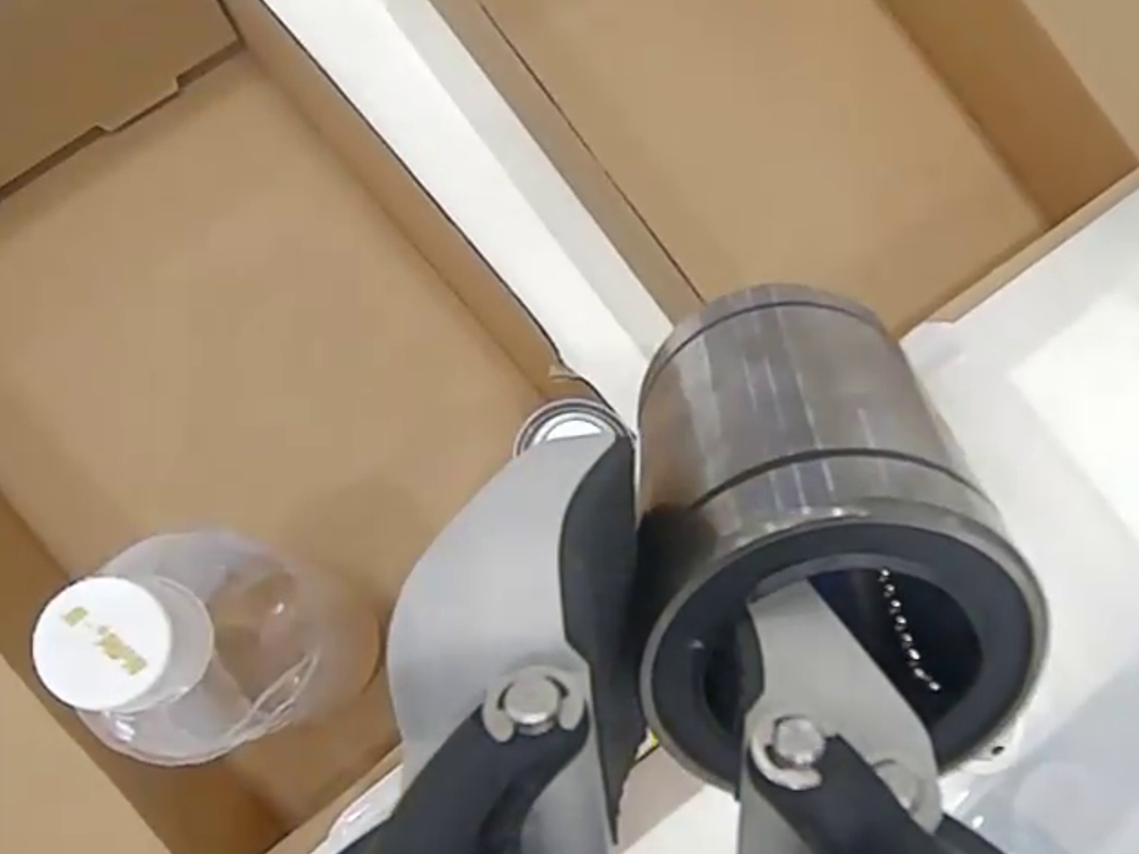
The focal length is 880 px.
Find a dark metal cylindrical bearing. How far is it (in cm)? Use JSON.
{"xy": [797, 450], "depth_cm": 11.8}
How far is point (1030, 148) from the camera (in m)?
0.434
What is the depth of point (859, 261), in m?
0.433
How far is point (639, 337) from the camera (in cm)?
41.0
